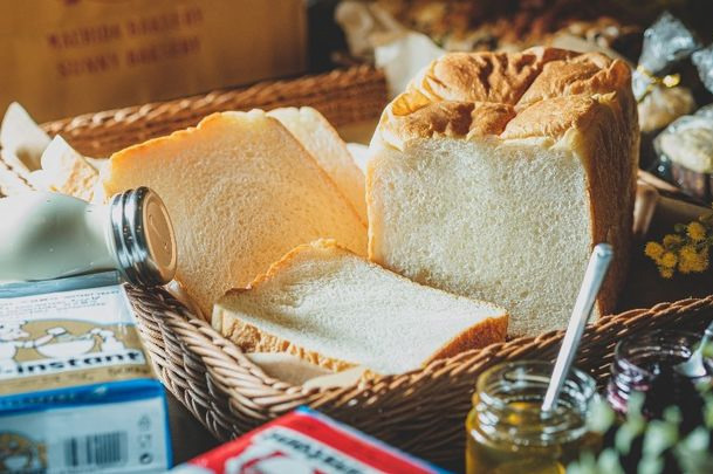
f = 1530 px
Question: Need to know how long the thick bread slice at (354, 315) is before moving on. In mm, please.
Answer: 131

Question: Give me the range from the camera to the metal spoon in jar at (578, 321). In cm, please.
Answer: 57.7

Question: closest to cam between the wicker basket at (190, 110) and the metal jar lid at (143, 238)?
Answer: metal jar lid

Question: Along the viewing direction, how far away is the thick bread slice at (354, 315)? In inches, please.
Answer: 27.4

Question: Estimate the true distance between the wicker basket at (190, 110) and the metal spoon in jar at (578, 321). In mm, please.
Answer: 444

